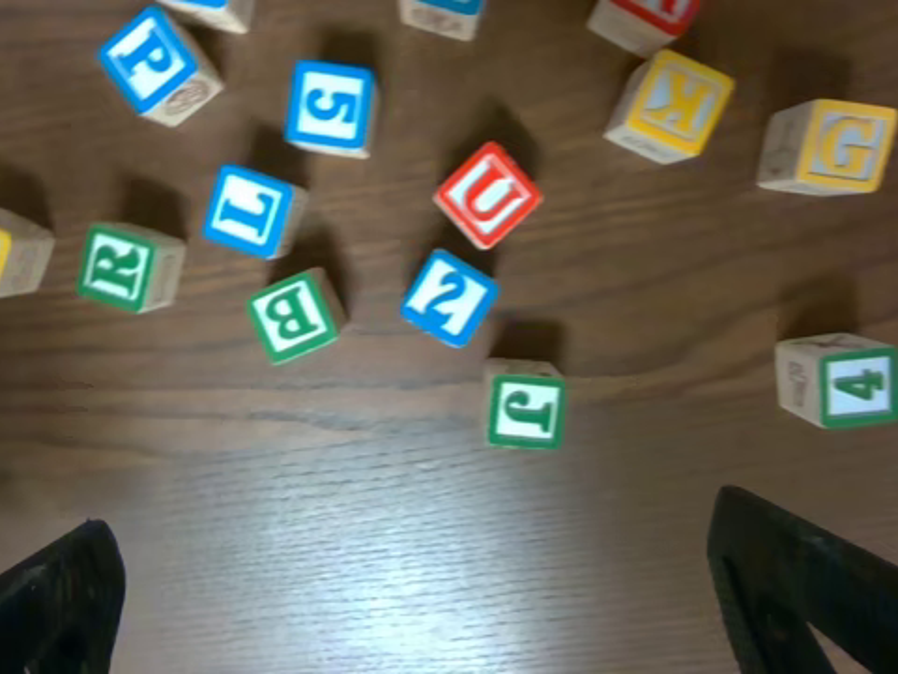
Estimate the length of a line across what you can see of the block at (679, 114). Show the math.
Physical size ≈ 3.4 cm
Edges: (628, 88), (711, 130)
Size in the image = sqrt((711 - 628)^2 + (130 - 88)^2) = 93 px
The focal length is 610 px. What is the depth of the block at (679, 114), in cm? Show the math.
Distance = focal length * physical size / size in the image = 610 * 3.4 / 93 = 22.3 cm
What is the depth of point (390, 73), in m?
0.256
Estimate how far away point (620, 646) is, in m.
0.294
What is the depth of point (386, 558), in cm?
29.4
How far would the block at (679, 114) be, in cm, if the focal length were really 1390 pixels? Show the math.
Distance = focal length * physical size / size in the image = 1390 * 3.4 / 93 = 50.8 cm
